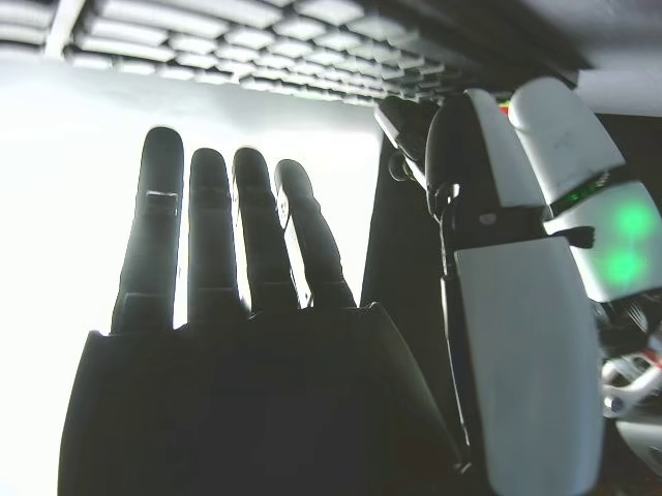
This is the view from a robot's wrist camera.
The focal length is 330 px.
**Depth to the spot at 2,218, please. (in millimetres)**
267

